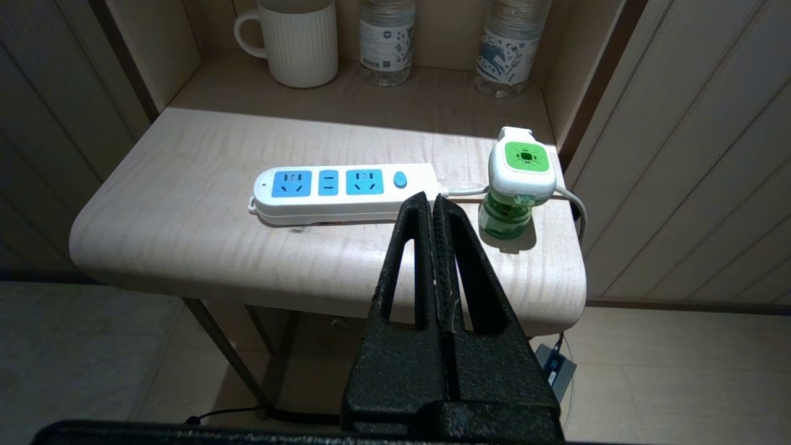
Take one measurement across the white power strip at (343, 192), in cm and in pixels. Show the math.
Real size ≈ 5.6 cm
Opposite edges: (343, 166), (345, 222)
Size in the image = sqrt((345 - 343)^2 + (222 - 166)^2) = 56 px
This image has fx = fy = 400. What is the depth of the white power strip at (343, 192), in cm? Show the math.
Distance from the camera = focal length * real size / size in the image = 400 * 5.6 / 56 = 40.0 cm
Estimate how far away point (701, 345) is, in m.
1.17
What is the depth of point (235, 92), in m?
0.52
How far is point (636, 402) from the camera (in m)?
1.07
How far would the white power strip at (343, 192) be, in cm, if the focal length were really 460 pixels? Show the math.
Distance from the camera = focal length * real size / size in the image = 460 * 5.6 / 56 = 46.0 cm
